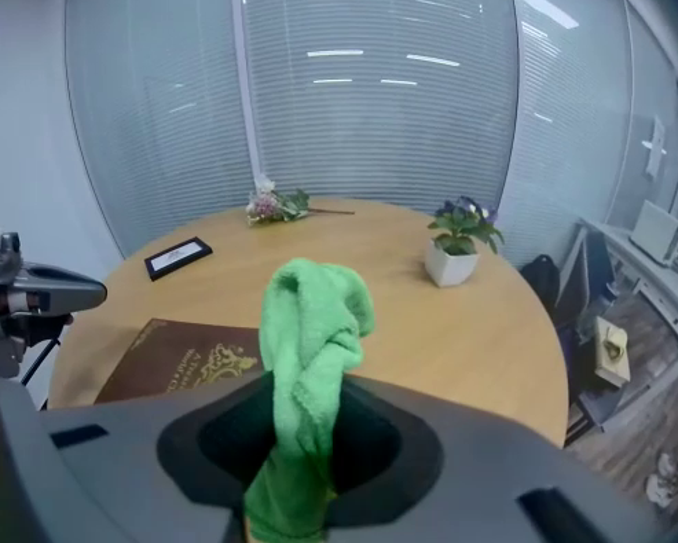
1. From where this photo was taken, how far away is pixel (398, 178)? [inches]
31.6 in
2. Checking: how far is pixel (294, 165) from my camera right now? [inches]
29.7 in
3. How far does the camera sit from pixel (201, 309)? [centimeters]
28.4 cm
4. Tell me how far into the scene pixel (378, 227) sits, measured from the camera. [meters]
0.556 m
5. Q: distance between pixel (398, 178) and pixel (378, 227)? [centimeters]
38.3 cm
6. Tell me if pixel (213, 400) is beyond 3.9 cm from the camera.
yes
